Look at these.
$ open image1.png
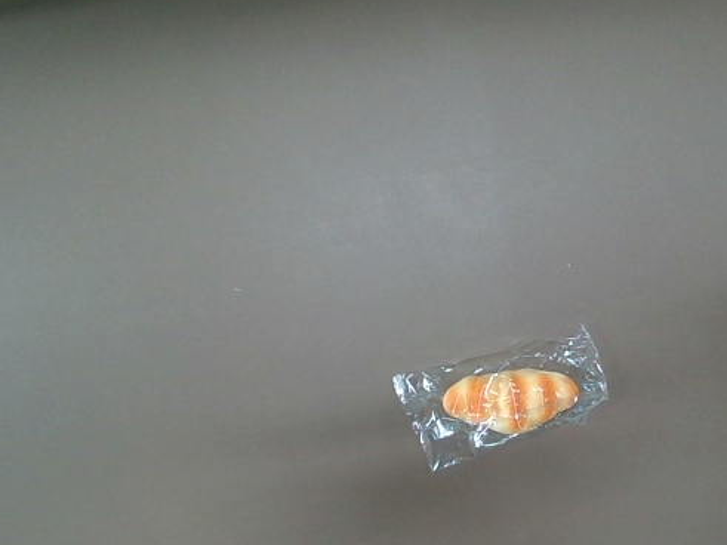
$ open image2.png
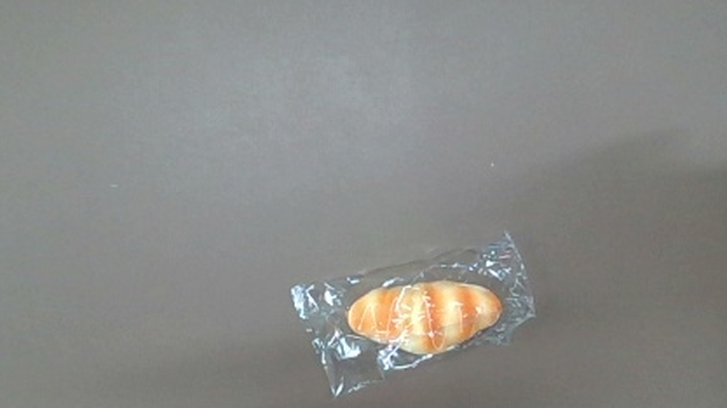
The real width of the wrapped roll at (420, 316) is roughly 2.6 inches.
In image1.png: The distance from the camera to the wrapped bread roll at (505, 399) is 22.5 inches.
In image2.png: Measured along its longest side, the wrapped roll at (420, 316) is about 5.4 inches.
